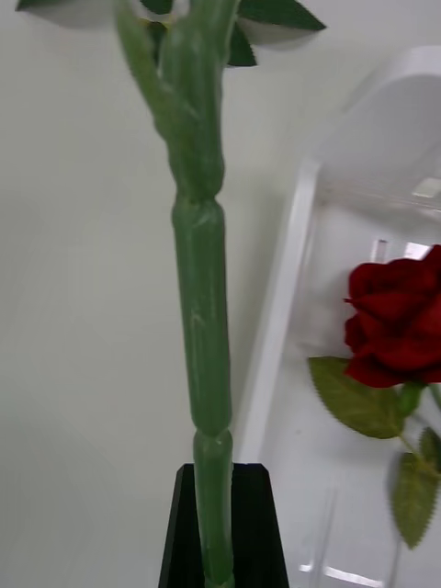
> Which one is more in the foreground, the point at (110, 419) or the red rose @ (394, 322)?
red rose @ (394, 322)
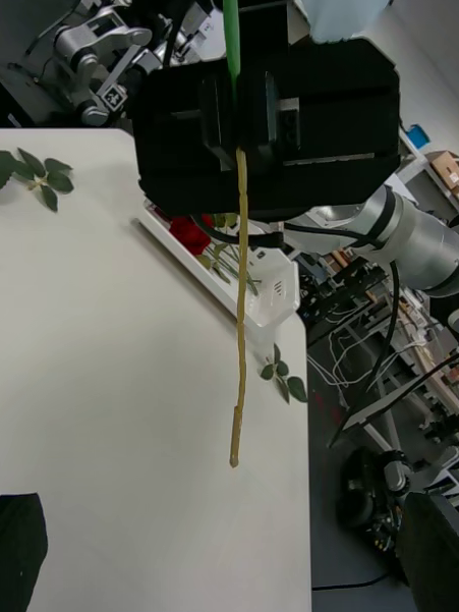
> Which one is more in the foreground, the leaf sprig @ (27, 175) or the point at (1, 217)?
point at (1, 217)
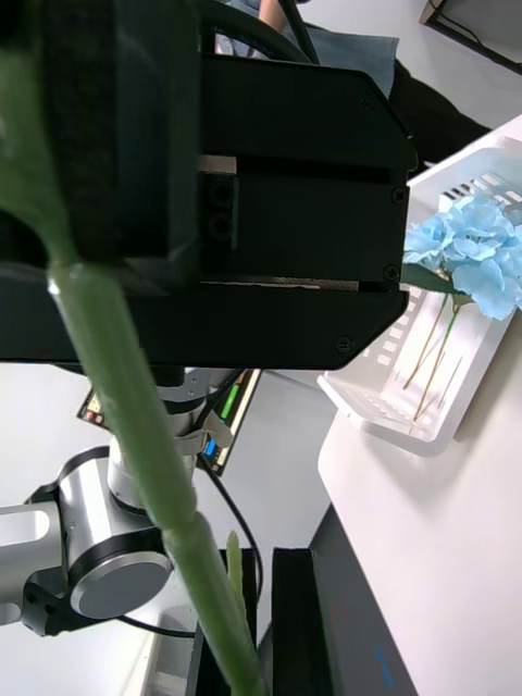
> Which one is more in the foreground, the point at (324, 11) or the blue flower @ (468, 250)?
blue flower @ (468, 250)
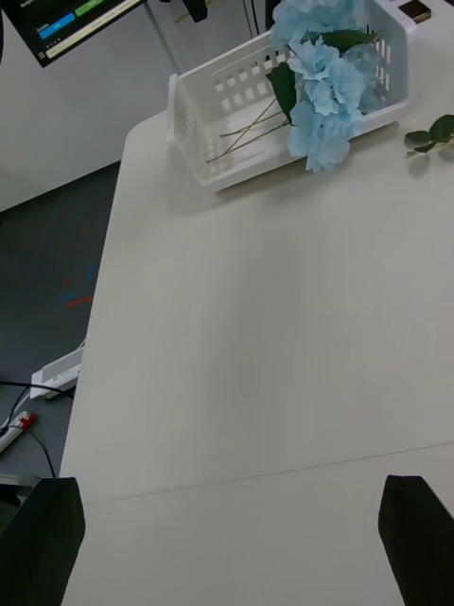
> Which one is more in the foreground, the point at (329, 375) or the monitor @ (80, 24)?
point at (329, 375)
